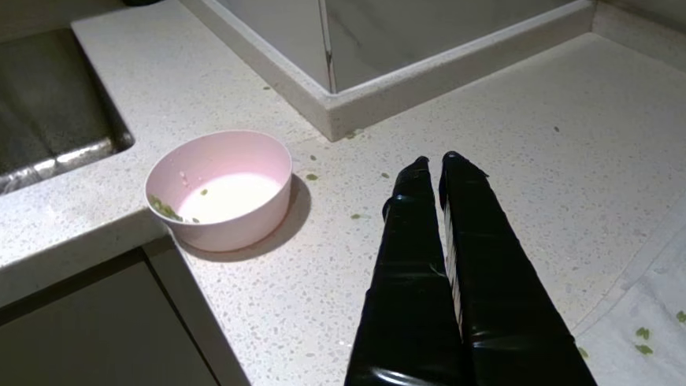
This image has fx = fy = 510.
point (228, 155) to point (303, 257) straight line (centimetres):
13.5
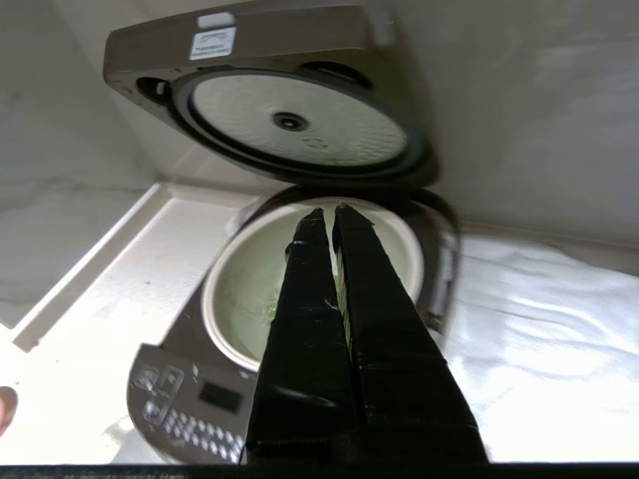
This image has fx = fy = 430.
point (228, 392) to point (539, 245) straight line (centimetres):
44.1
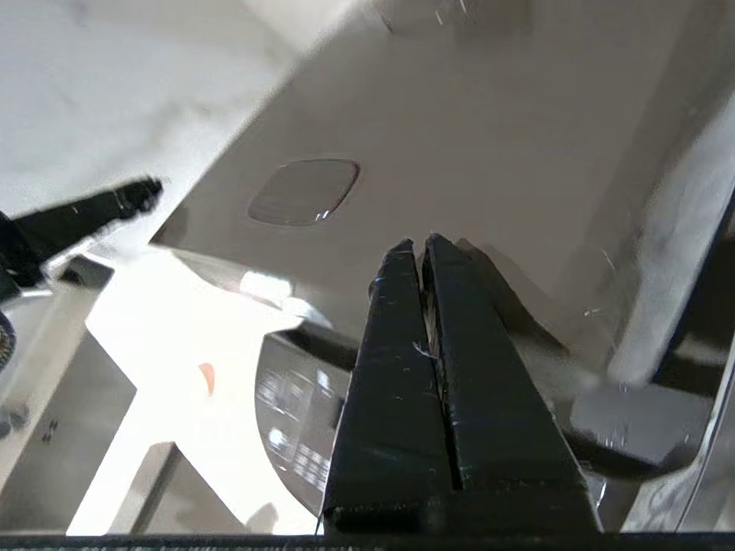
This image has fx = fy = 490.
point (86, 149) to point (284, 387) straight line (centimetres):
51.2
